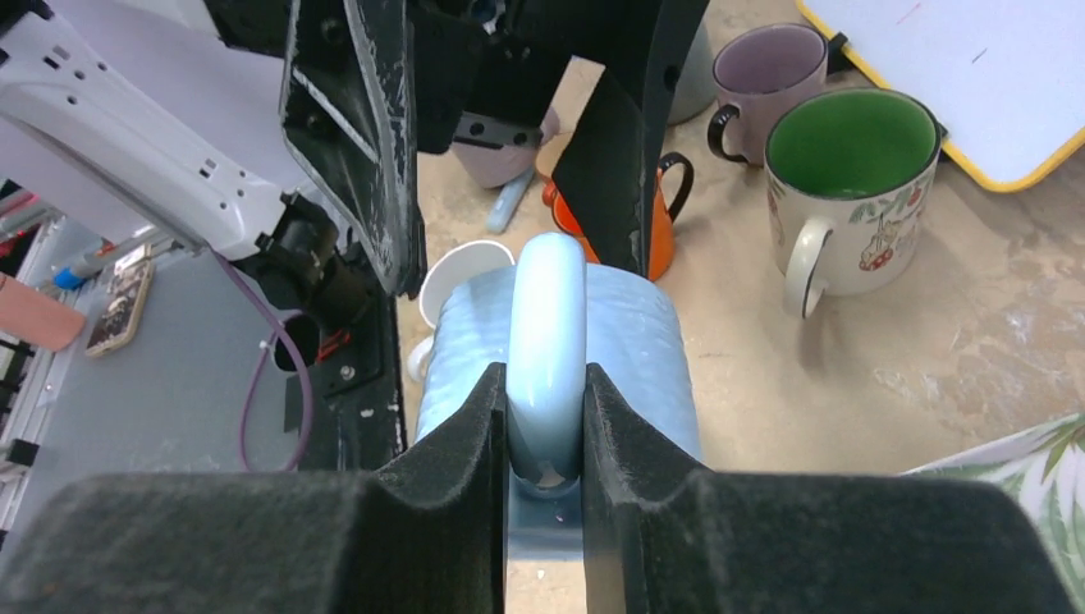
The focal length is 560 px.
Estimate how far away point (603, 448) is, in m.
0.087
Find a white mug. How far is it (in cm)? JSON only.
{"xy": [480, 256], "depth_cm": 47.3}
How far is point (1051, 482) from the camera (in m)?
0.311
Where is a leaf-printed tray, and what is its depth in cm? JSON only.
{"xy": [1034, 461], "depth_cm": 31.9}
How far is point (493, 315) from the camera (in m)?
0.167
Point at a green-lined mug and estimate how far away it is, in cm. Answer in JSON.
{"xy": [852, 146], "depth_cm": 39.4}
